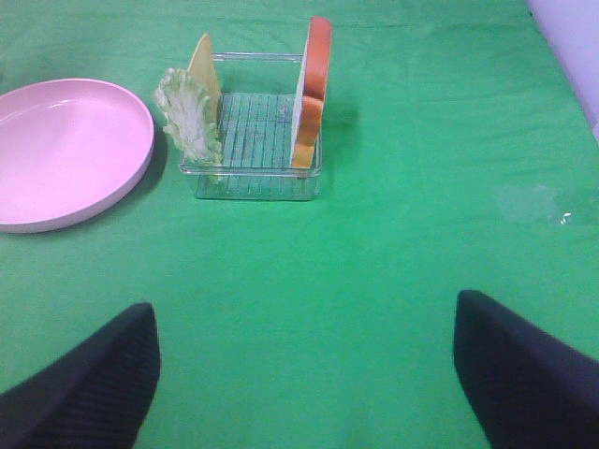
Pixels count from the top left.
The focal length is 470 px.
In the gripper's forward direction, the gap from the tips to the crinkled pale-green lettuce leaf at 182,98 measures 0.334 m.
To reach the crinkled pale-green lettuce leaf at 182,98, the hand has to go left.
